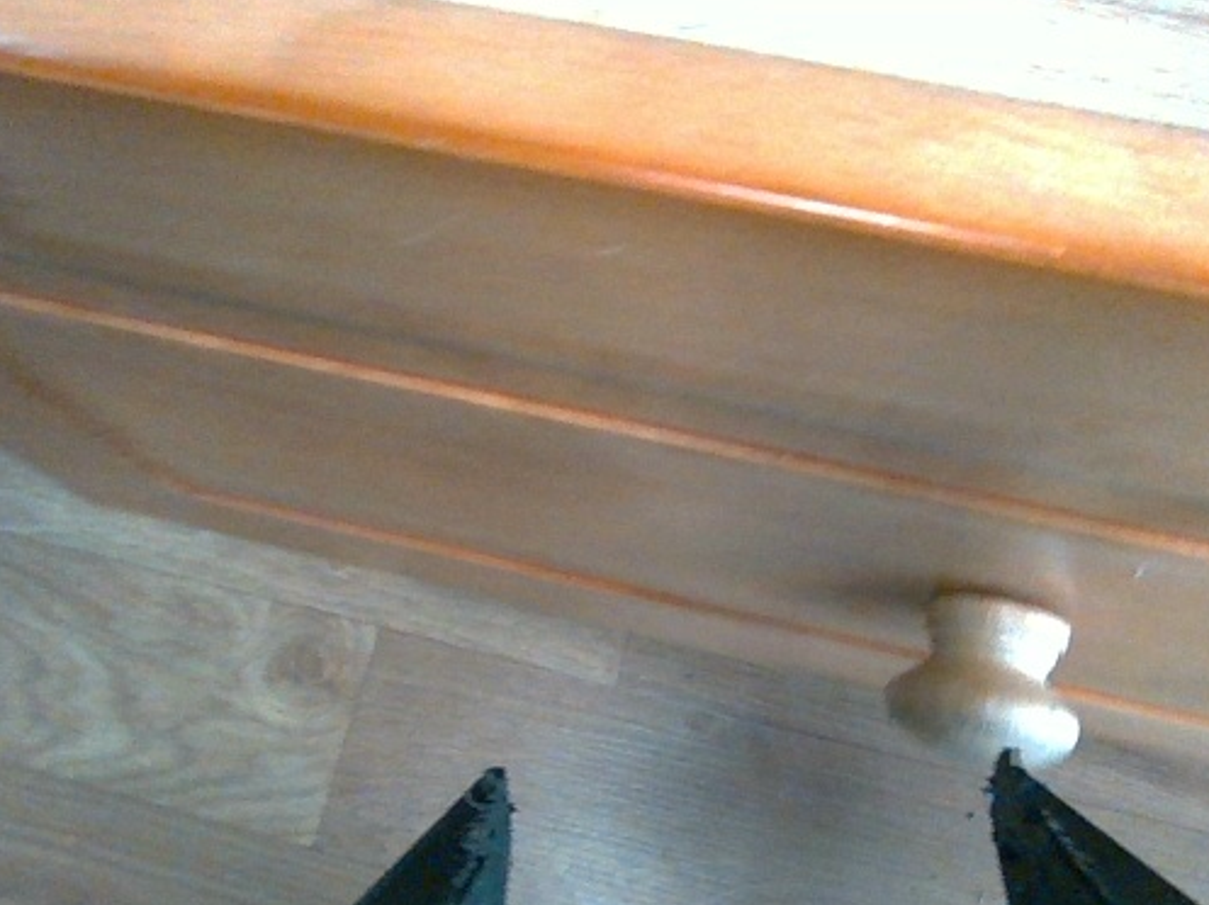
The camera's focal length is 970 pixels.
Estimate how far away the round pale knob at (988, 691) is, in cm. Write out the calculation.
Physical size ≈ 2.1 cm
Edges: (973, 752), (1012, 596)
Size in the image = √((1012 − 973)² + (752 − 596)²) = 161 px
Distance from the camera = focal length × physical size / size in the image = 970 × 2.1 / 161 = 12.7 cm
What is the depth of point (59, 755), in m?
0.466
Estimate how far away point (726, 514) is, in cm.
12.4
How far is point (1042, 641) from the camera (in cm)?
12.2
